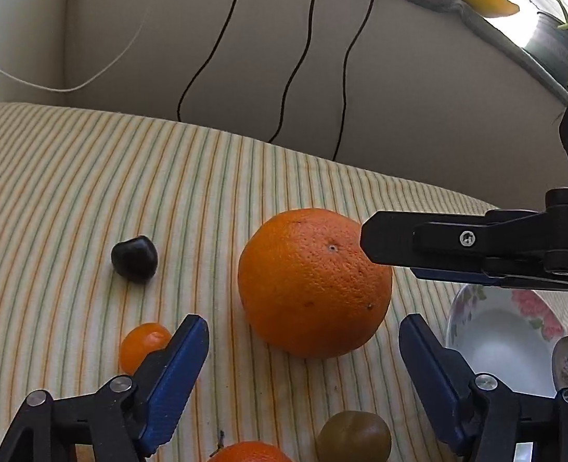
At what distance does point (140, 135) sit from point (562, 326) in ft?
1.257

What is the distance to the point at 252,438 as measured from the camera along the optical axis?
124mm

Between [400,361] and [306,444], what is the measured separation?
77mm

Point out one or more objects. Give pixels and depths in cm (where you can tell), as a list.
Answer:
- small orange fruit (143, 344): 12.0 cm
- large orange (314, 282): 12.4 cm
- plant (567, 40)
- flowered white plate (502, 331): 19.6 cm
- beige wall (260, 61): 33.2 cm
- green-brown plum (353, 443): 11.1 cm

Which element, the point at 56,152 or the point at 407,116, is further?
the point at 407,116

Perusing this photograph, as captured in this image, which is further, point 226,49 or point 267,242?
point 226,49

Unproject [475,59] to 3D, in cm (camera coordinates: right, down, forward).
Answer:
(25.5, -23.7, 33.3)

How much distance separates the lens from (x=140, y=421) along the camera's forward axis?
64 millimetres

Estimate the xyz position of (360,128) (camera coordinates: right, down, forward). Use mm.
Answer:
(108, -146, 431)

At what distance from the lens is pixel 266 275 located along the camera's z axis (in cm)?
12.9

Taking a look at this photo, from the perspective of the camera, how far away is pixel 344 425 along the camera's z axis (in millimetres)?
119

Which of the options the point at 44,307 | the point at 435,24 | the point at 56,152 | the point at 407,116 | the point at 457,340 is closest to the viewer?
the point at 44,307

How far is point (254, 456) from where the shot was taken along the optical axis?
94 millimetres

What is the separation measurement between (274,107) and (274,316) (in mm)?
316

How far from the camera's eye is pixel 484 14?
0.989ft

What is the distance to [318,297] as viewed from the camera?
0.405 feet

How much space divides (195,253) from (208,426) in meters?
0.094

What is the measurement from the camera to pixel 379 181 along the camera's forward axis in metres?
0.275
